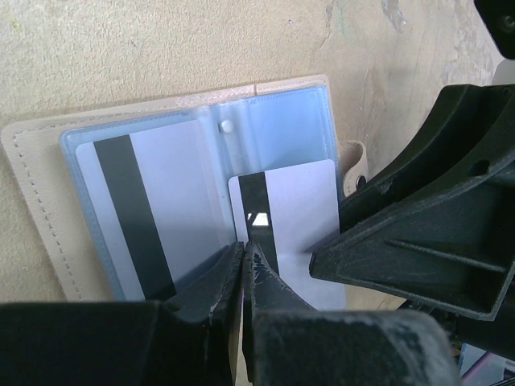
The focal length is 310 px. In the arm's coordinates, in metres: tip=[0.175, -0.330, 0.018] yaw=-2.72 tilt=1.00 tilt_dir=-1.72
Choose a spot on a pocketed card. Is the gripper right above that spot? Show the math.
Pocketed card: pixel (285, 208)
Going straight down, the gripper lands at: (235, 245)
Gap right in the image ≈ 0.017 m
Gap up in the image ≈ 0.019 m
Image right, in the arm's axes = (cos(yaw), sin(yaw)) = (cos(-2.72), sin(-2.72)) = (-0.912, -0.409)
Image up, in the arm's axes = (-sin(yaw), cos(yaw)) = (0.409, -0.912)
Move = gap right · image right + gap up · image up = 0.017 · (-0.912, -0.409) + 0.019 · (0.409, -0.912) = (-0.008, -0.024) m
Goal = tip + move = (0.175, -0.330) + (-0.008, -0.024) = (0.167, -0.354) m
Distance to move = √((-0.008)² + (-0.024)²) = 0.025 m
Lined up (within 0.02 m)? 0.025 ≥ 0.02, so no
